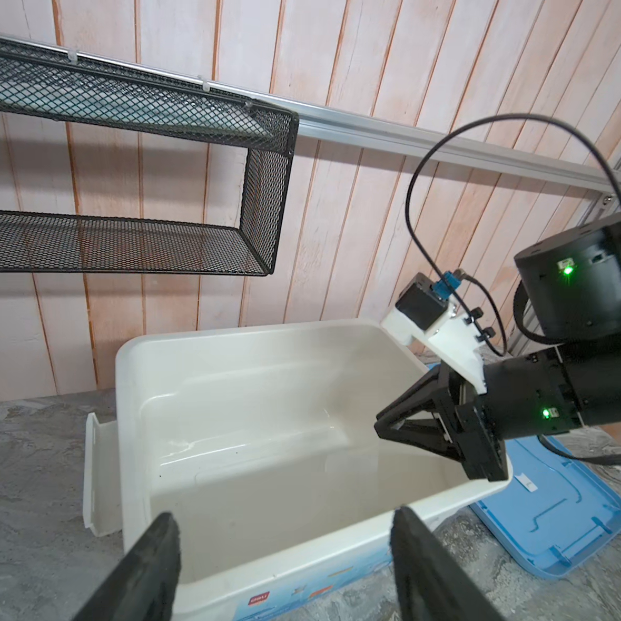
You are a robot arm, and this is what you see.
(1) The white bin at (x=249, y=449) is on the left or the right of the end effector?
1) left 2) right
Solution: 1) left
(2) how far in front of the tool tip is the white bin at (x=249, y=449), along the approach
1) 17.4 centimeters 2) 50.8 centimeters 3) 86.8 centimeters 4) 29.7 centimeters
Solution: 4) 29.7 centimeters
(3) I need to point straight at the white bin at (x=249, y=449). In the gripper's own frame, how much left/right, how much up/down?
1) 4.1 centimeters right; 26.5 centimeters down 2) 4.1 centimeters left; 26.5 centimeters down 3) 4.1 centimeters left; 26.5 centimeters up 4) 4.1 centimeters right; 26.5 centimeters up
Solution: 2) 4.1 centimeters left; 26.5 centimeters down
